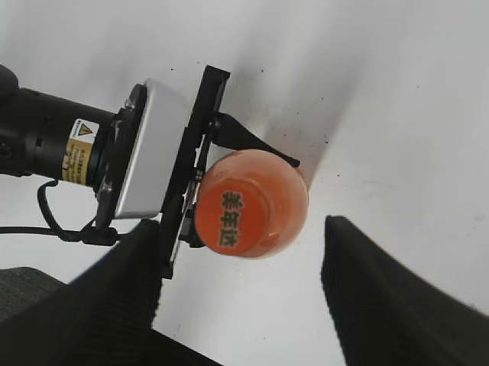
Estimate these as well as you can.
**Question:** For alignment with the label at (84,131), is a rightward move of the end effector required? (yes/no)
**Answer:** No.

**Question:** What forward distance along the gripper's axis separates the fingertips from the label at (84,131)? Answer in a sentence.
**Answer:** Projected onto the approach axis, the distance from the fingertips to the label at (84,131) comes to 13.4 centimeters.

